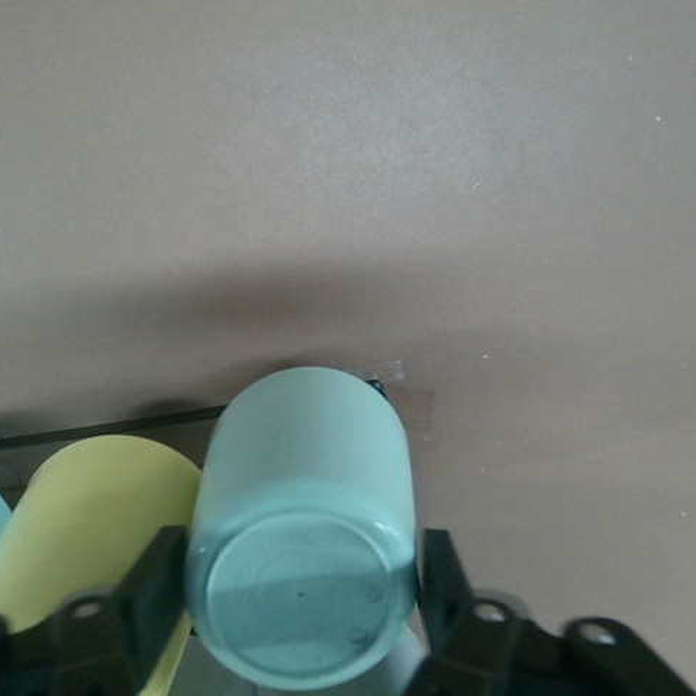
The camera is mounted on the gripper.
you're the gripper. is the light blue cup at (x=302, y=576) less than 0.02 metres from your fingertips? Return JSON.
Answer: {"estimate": false}
